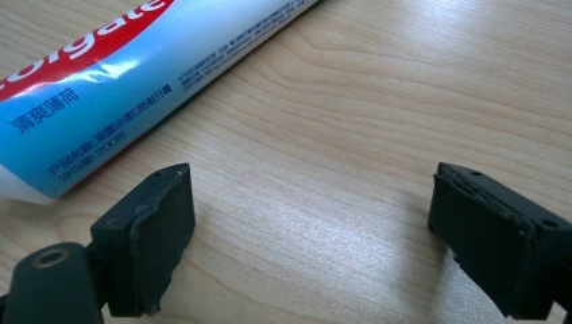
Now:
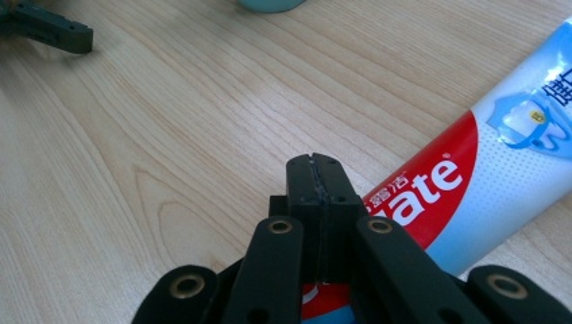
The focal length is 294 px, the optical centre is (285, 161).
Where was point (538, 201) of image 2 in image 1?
[239, 22]
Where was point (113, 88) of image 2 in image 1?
out of view
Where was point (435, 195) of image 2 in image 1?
[141, 15]
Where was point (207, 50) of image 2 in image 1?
out of view
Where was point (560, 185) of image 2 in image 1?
[255, 12]
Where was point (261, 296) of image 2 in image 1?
on the gripper
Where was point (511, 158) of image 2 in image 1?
out of view
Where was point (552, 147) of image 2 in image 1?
out of view
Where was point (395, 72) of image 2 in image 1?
out of view
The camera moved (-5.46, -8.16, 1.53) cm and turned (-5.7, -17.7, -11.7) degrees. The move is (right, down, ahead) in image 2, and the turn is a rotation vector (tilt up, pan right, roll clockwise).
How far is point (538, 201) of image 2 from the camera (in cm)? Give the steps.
Match in image 1: (239, 22)
Lens distortion: small
With the camera's turn undone = (239, 22) rotated by (5.7, 17.7, 11.7) degrees = (365, -16)
Parallax in y = -16 - 201 = -217 px
Pixels from centre = -16 - 161 = -177 px
Depth = (focal length · move down - pixels from centre · move ahead) / parallax = (294 · (-8.16) - (-177) · 1.53) / (-217) = (-2399.04 - (-270.81)) / (-217) = -2128.23 / (-217) = 9.8 cm
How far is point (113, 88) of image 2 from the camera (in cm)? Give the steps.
Match in image 1: out of view, so can't triangulate
Depth ≈ 19.4 cm
